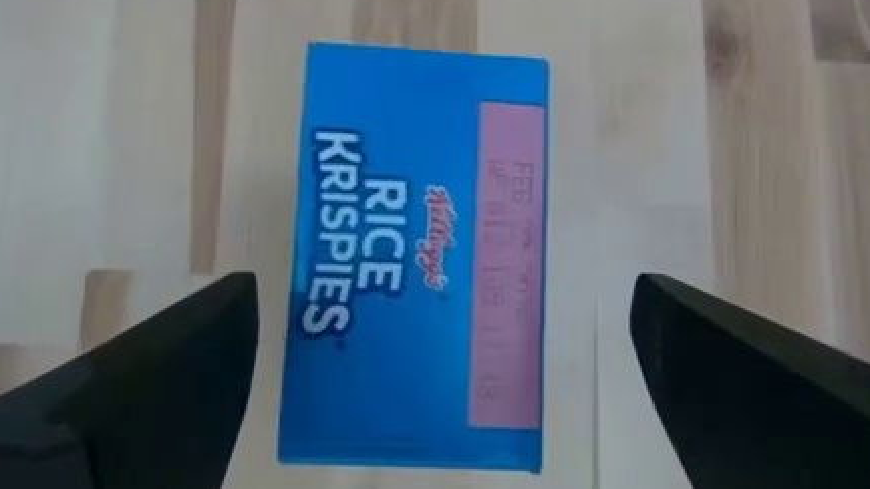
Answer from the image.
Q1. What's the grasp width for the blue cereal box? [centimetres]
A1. The physical width of the blue cereal box comes out to 4.2 cm.

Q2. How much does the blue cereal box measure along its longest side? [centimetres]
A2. In the real world, the longest dimension of the blue cereal box is about 6.9 cm.

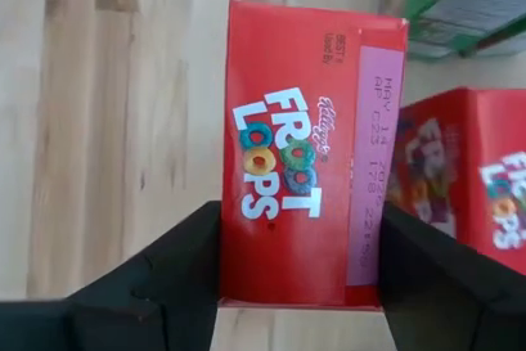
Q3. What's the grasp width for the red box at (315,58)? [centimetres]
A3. The physical width of the red box at (315,58) comes out to 3.6 cm.

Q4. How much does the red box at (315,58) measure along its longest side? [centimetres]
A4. In the real world, the longest dimension of the red box at (315,58) is about 6.5 cm.

